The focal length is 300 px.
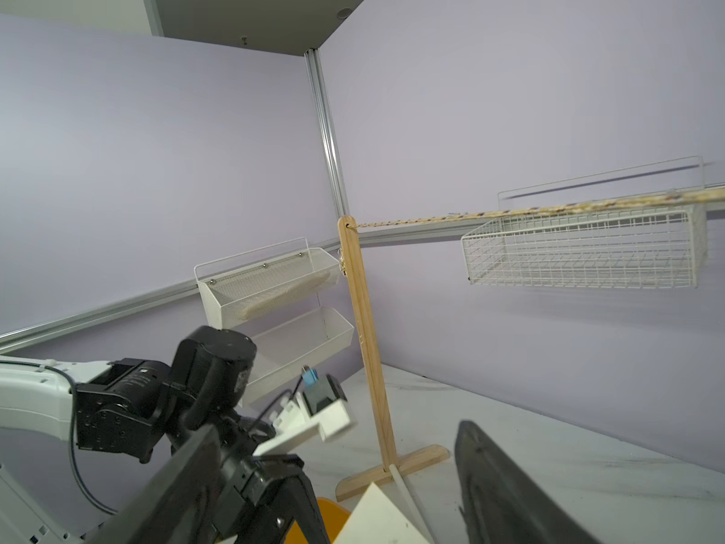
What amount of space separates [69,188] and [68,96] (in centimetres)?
16.7

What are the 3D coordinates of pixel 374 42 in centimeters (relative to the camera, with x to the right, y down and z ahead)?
(2.7, -52.7, 74.7)

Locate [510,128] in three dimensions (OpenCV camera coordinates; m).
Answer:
(0.274, -0.251, 0.597)

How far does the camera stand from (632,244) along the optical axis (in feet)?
1.717

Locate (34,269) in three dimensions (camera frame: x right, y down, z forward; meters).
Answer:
(-0.605, -0.004, 0.502)

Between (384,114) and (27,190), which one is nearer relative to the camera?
(27,190)

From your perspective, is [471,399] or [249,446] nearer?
[249,446]

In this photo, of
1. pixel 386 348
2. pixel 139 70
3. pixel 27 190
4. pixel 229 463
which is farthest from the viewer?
pixel 386 348

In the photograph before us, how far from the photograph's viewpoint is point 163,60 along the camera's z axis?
2.107ft

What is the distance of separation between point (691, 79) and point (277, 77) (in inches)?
32.64

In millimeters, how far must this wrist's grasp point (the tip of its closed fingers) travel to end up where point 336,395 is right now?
191

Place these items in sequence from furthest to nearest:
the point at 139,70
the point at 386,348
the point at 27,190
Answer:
1. the point at 386,348
2. the point at 139,70
3. the point at 27,190

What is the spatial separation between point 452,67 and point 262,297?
600 mm

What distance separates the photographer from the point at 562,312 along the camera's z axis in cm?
62.6

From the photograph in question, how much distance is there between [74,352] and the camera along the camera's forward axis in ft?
1.774

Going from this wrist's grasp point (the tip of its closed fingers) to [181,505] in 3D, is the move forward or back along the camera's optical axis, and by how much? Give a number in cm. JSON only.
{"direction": "back", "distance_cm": 2.4}

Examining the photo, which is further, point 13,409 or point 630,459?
point 630,459

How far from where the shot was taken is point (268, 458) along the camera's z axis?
0.855ft

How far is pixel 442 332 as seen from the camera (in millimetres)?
835

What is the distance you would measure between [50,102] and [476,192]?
85.7 cm

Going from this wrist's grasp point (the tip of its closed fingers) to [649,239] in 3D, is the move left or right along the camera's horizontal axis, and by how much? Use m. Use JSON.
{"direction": "right", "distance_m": 0.441}

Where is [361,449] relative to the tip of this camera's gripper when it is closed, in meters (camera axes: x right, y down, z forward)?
(0.003, 0.306, 0.568)

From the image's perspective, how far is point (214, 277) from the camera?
2.295 feet

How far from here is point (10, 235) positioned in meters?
0.481

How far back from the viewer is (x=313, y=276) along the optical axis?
2.401 feet

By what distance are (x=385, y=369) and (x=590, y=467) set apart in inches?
20.21

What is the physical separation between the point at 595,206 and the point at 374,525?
544 mm
